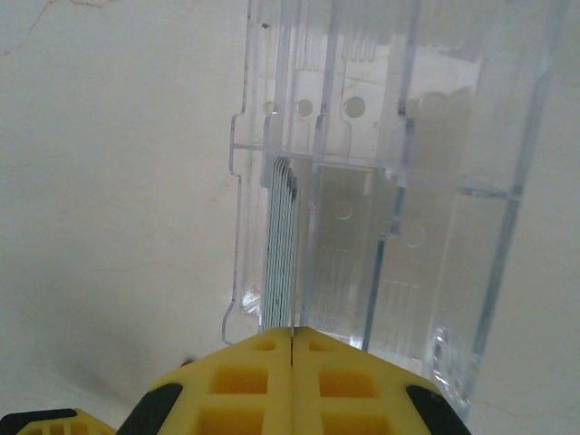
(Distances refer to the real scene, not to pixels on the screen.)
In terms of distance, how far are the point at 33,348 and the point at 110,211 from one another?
0.150 meters

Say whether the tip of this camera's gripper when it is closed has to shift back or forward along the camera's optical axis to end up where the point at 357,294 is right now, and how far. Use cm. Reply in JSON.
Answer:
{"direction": "forward", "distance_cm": 8.9}

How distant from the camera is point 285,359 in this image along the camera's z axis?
7.3 cm

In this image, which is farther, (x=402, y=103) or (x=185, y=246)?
(x=185, y=246)

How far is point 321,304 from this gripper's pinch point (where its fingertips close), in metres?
0.100

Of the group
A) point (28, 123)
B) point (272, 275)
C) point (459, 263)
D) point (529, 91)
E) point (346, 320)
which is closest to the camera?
point (272, 275)

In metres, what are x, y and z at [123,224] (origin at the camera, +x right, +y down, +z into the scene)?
(-0.104, 0.004, 0.224)

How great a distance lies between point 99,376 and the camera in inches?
10.32

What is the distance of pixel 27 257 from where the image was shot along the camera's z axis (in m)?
0.260

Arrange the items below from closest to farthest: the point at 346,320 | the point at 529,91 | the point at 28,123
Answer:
the point at 529,91
the point at 346,320
the point at 28,123

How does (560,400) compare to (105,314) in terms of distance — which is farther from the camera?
(105,314)

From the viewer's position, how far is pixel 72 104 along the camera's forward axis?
0.715 feet

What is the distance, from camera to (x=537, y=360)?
16.3cm

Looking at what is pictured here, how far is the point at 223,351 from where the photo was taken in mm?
76

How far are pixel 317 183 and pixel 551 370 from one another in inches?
5.46

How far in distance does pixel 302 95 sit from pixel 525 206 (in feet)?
0.366

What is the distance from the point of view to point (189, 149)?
198 millimetres

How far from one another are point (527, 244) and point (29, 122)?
0.296 meters

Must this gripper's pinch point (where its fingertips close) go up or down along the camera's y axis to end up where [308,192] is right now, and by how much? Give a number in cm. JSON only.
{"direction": "up", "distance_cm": 4.6}

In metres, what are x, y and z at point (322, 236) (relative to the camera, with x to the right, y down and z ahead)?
(0.017, 0.009, 0.183)

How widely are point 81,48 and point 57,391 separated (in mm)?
257

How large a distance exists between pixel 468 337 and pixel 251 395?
147 mm

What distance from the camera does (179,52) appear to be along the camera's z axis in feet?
0.617

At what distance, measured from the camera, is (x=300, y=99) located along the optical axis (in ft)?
0.568

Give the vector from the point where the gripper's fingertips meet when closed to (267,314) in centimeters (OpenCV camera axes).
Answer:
(-0.7, -0.7, 0.3)

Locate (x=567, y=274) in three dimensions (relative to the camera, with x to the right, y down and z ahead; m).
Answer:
(0.121, 0.024, 0.152)
